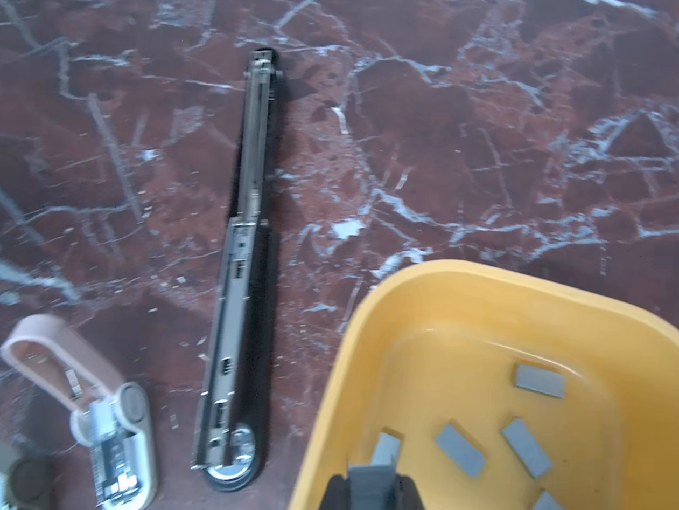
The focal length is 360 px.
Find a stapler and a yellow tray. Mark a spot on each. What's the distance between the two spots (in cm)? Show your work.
Stapler: pixel (43, 350), depth ≈ 18.0 cm
Yellow tray: pixel (643, 435), depth ≈ 18.6 cm
Gap in the image plane ≈ 30.4 cm
Depth gap = 18.6 - 18.0 = 0.6 cm
Distance = √(gap in the image plane² + depth gap²) = √(30.4² + 0.6²) = 30.4 cm
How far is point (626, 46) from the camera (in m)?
0.294
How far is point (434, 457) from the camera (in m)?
0.203
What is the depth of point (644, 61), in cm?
28.7
